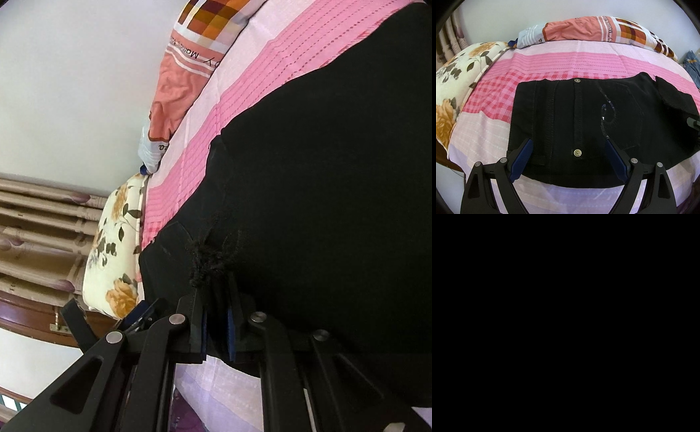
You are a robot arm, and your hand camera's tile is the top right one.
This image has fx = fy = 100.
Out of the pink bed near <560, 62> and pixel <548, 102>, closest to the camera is pixel <548, 102>.
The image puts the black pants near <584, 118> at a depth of 139 mm.
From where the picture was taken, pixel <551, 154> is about 120 mm away.
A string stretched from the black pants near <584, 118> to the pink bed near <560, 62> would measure 214 mm.
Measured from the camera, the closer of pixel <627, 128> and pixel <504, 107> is pixel <627, 128>.
